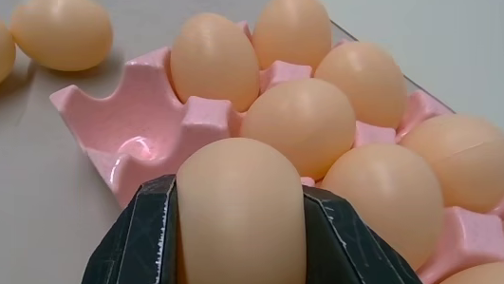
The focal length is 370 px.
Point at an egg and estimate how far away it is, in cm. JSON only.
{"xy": [213, 58], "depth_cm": 16.4}
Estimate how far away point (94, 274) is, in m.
0.06
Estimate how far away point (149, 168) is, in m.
0.14
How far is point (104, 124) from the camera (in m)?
0.16
